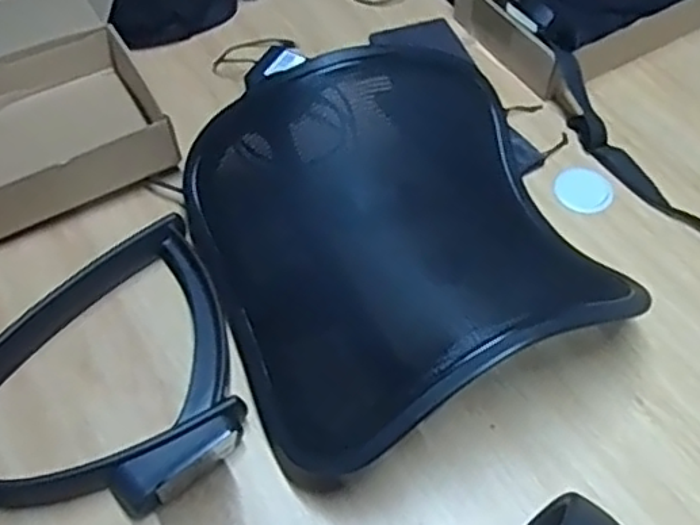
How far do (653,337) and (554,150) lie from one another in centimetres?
27.4

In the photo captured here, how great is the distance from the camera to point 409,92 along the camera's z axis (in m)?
0.893

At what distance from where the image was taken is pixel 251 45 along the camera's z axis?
1.068 meters

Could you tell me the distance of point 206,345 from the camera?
0.762 metres

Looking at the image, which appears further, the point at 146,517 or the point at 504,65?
the point at 504,65

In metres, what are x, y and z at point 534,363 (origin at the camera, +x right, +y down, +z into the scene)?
(0.187, 0.102, 0.771)

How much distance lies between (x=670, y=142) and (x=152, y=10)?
0.706m

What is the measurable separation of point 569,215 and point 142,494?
1.791ft

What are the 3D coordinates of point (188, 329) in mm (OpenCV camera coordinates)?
(-166, 69, 797)

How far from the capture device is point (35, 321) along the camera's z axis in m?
0.776

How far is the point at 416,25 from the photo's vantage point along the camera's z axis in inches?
42.76

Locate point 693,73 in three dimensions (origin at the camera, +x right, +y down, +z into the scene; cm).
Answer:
(48.4, -26.6, 106.0)

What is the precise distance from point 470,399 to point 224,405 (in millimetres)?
236

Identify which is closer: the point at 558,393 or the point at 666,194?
the point at 558,393

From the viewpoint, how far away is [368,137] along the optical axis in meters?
0.929

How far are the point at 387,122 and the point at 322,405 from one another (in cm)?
35.7

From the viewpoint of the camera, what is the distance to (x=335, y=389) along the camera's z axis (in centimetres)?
74.8

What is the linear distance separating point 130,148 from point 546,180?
1.583 ft

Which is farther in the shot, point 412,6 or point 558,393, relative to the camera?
point 412,6

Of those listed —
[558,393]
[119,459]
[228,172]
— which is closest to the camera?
[119,459]

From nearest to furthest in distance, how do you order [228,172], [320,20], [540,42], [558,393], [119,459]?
[119,459] < [558,393] < [228,172] < [540,42] < [320,20]

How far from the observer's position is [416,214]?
2.693 feet

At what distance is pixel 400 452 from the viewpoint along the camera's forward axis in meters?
0.718
